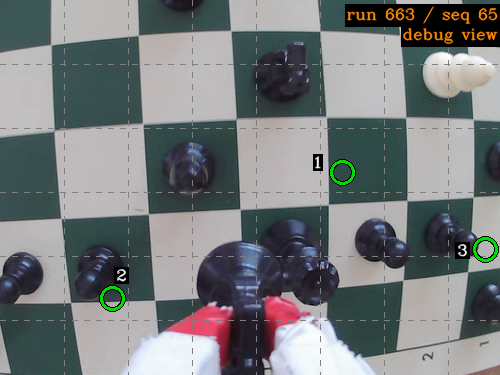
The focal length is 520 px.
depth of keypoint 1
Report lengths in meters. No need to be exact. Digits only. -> 0.21
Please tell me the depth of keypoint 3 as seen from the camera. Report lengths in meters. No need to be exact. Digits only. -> 0.23
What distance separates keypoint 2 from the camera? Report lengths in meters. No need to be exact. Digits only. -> 0.21
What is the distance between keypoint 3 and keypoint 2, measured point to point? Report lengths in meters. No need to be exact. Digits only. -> 0.18
